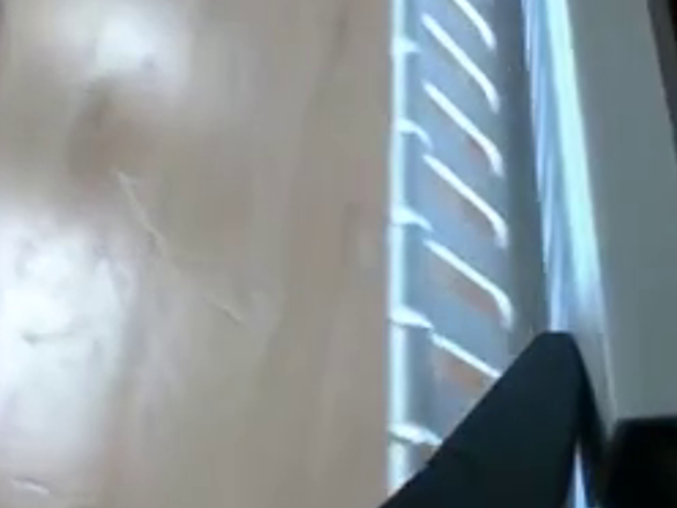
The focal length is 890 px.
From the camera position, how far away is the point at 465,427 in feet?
0.253

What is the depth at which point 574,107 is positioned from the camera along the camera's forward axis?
9.8 centimetres

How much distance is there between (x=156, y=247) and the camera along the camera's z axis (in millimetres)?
221

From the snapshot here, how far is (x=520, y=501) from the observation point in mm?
63

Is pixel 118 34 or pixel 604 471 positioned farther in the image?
pixel 118 34

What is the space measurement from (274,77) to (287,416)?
0.089 m

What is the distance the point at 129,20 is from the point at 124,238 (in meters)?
0.083

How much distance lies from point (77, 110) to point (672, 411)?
0.229 meters

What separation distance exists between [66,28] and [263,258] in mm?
145

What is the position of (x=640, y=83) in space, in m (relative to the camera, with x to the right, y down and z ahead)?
(0.035, -0.020, 0.099)

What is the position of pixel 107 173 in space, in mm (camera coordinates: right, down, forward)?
(-60, -22, 248)

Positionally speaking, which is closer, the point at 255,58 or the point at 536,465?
the point at 536,465

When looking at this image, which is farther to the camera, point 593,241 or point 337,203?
point 337,203

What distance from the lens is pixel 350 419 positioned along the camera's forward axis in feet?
0.540

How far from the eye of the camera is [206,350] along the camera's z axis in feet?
0.642

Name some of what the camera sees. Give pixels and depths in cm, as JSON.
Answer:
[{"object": "flat white cover strip", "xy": [601, 132], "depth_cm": 9.6}]

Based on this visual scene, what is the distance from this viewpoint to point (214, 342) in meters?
0.195

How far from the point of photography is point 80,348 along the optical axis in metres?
0.222
